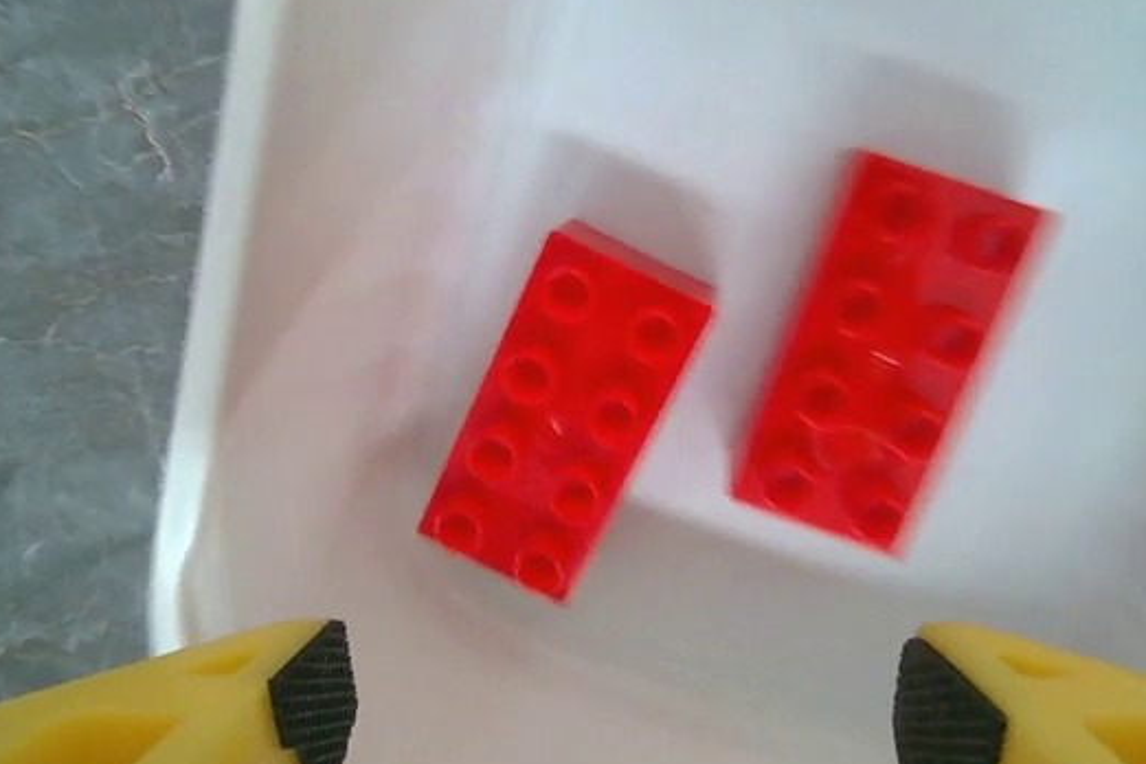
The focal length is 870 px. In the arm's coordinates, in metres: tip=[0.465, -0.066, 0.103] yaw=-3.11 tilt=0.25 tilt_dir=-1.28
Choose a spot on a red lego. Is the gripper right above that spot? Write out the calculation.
Red lego: pixel (602, 334)
Spot straight below the gripper: (650, 470)
Gap right in the picture ≈ -0.007 m
Gap up in the picture ≈ 0.024 m
Picture right, in the arm's axes = (cos(yaw), sin(yaw)) = (cos(-3.11), sin(-3.11)) = (-1.000, -0.032)
Picture up, in the arm's axes = (-sin(yaw), cos(yaw)) = (0.032, -1.000)
Move = gap right × picture right + gap up × picture up = -0.007 × (-1.000, -0.032) + 0.024 × (0.032, -1.000) = (0.008, -0.024) m
New position = tip + move = (0.465, -0.066) + (0.008, -0.024) = (0.473, -0.090) m
Length of the move = √(0.008² + (-0.024)²) = 0.025 m
Lined up (within 0.02 m)? 0.025 ≥ 0.02, so no
